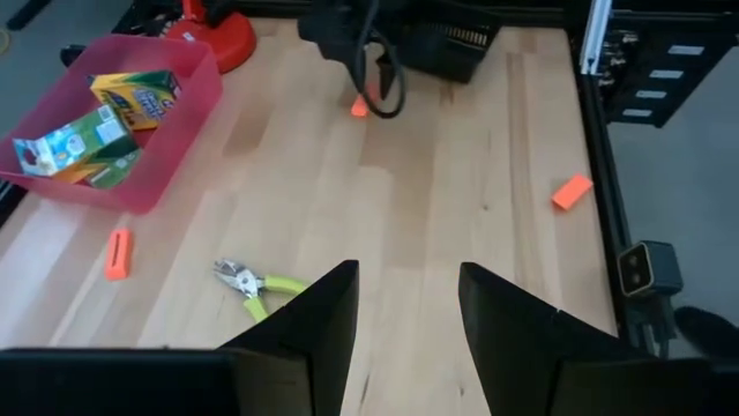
- Determine how far the end effector tips are from the orange stick near <121, 237>. [centimetres] Format: JSON
- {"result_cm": 44.3}
